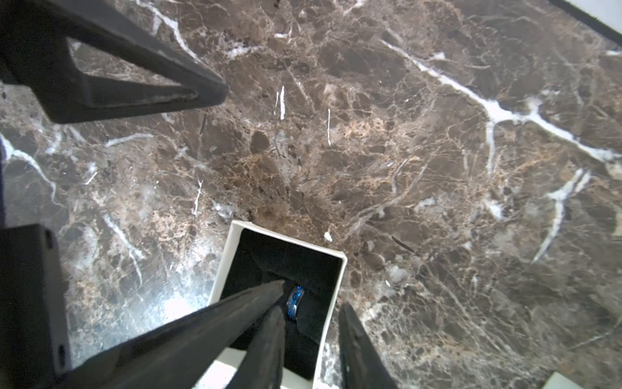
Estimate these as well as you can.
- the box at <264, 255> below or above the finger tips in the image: above
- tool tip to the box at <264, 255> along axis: 0.059 m
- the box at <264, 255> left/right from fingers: 0.034 m to the left
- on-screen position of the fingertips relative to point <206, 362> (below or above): above
